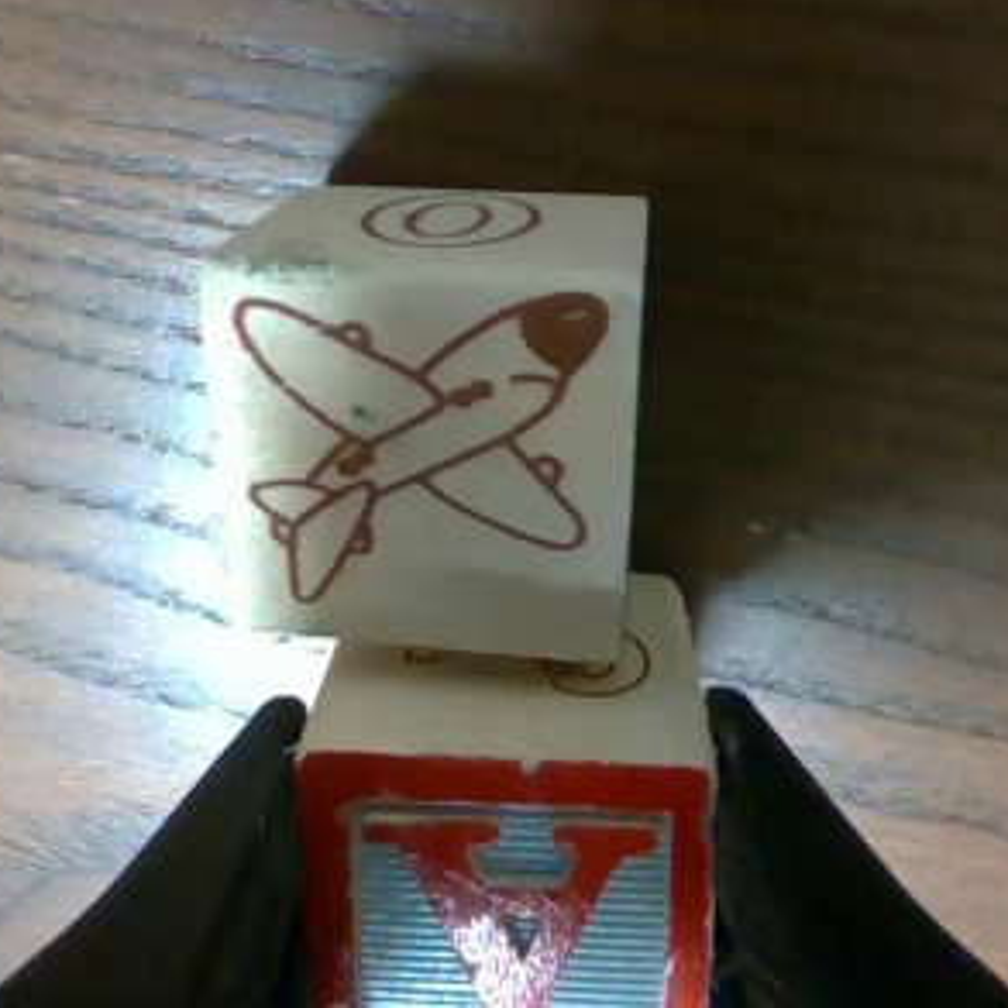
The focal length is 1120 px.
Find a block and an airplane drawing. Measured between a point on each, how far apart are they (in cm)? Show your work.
Block: pixel (504, 772), depth ≈ 7.4 cm
Airplane drawing: pixel (435, 417), depth ≈ 7.5 cm
Gap across the image ≈ 2.4 cm
Depth gap = 7.5 − 7.4 = 0.1 cm
Distance = √(gap across the image² + depth gap²) = √(2.4² + 0.1²) = 2.4 cm
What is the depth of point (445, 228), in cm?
8.2
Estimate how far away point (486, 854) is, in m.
0.07
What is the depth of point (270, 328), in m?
0.07
